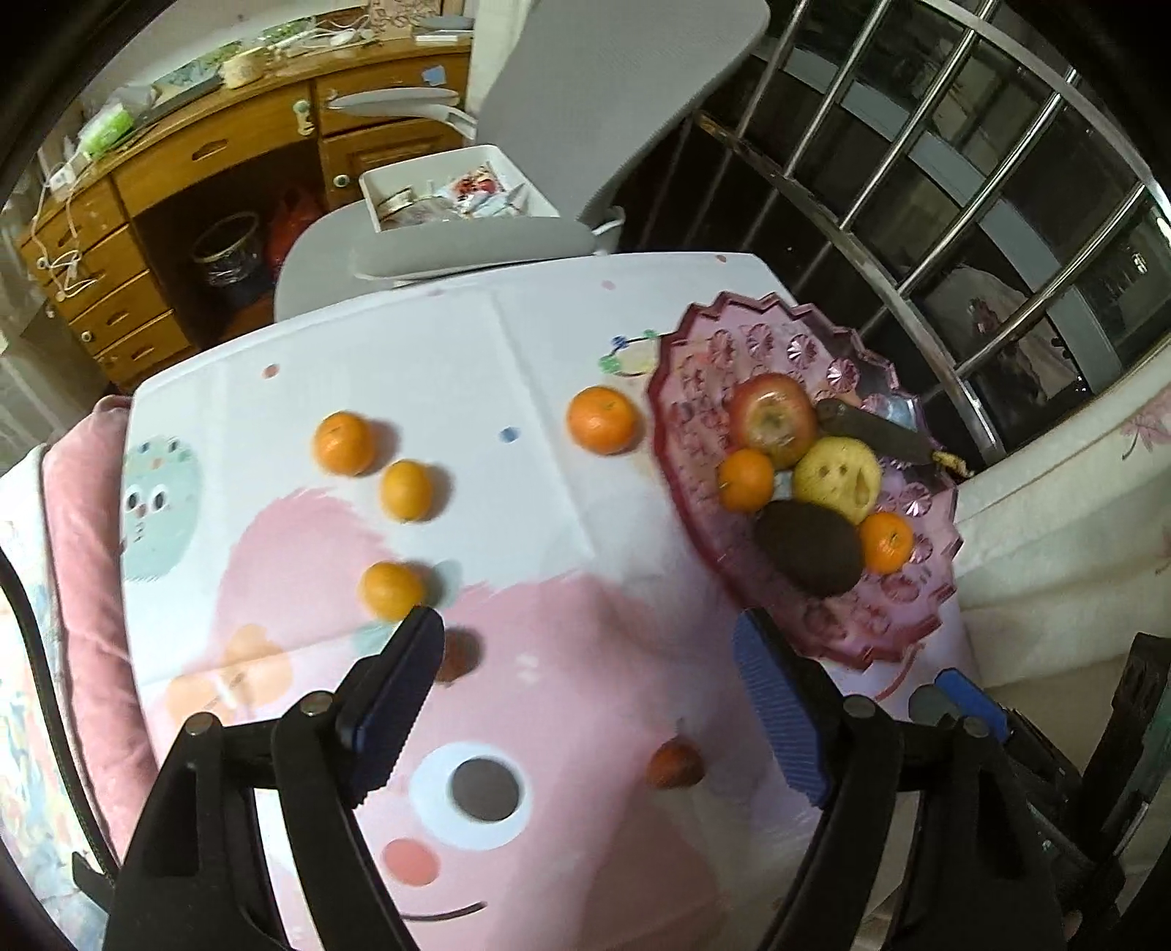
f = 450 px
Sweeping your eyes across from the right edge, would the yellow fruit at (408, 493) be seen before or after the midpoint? after
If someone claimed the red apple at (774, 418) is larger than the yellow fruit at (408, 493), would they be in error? no
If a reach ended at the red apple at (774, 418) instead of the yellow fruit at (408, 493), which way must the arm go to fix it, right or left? left
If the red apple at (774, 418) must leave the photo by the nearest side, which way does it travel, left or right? right
